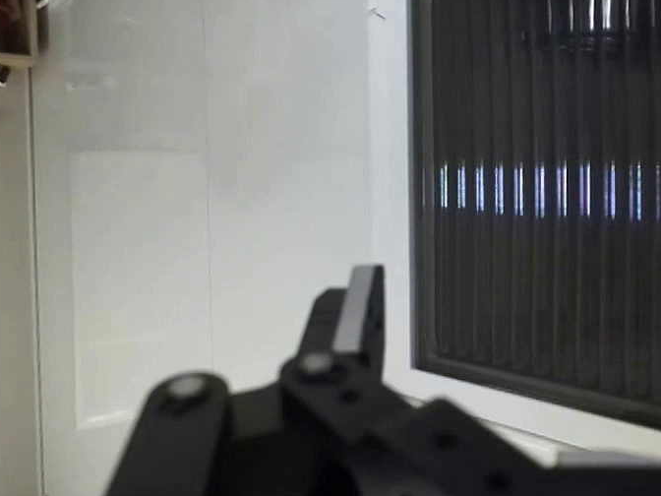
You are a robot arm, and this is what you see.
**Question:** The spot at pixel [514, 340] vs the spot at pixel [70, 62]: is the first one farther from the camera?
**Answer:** No

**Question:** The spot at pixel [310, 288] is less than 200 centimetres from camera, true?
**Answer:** Yes

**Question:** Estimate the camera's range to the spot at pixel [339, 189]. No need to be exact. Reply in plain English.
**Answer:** Judging by eye, the spot at pixel [339, 189] is 101 centimetres from the camera.

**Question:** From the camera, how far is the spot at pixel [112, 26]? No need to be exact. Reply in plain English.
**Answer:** The camera sees the spot at pixel [112, 26] at a depth of 168 centimetres.

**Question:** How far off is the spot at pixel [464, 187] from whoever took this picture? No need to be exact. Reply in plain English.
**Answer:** The depth at the spot at pixel [464, 187] is 34 centimetres.

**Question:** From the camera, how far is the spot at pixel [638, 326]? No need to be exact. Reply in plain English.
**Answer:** The estimated depth of the spot at pixel [638, 326] from the camera is 27 centimetres.

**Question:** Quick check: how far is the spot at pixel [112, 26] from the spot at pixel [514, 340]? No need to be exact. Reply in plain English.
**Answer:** The distance of the spot at pixel [112, 26] from the spot at pixel [514, 340] is about 156 centimetres.

